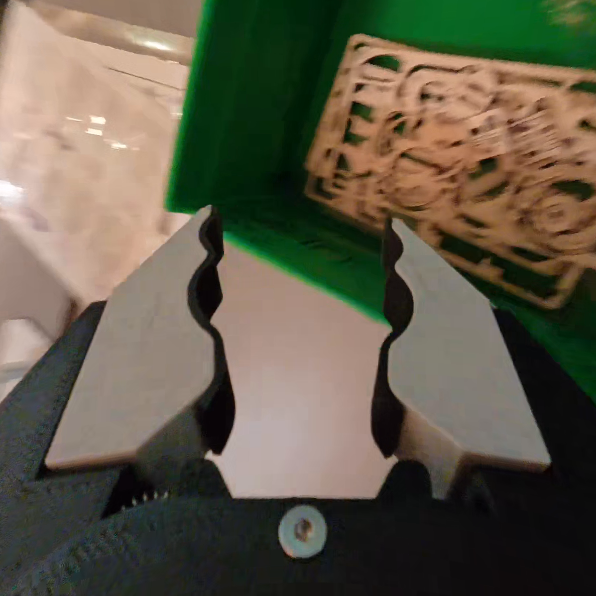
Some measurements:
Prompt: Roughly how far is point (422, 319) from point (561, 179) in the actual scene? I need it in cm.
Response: ~16.6 cm

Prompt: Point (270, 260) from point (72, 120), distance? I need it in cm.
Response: Looks like 32.8 cm.

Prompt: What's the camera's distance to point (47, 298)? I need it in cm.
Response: Looks like 45.9 cm.

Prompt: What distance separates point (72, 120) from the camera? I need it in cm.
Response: Its depth is about 38.5 cm.

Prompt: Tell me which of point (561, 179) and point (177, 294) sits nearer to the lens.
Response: That would be point (177, 294).

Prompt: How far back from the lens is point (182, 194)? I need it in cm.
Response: The depth is 21.3 cm.

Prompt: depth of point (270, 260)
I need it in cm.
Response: Its depth is about 18.7 cm.

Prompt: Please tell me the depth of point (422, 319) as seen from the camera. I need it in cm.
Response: Roughly 8.9 cm.

